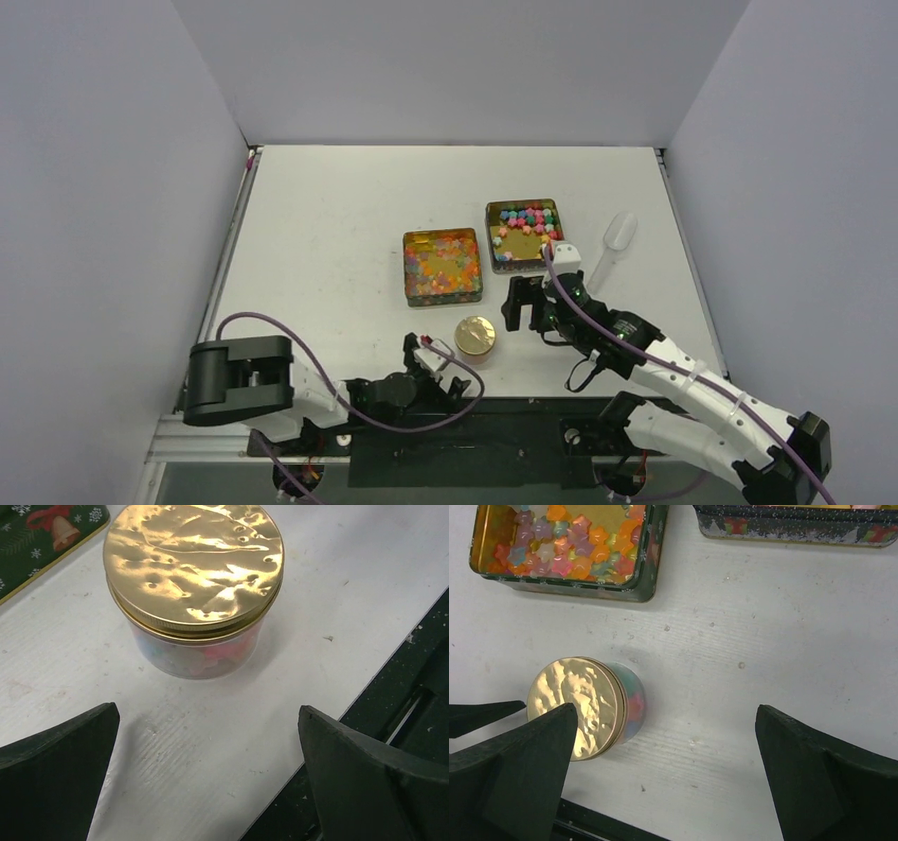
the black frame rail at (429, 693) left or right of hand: Right.
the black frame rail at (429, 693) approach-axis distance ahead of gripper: 3.6 cm.
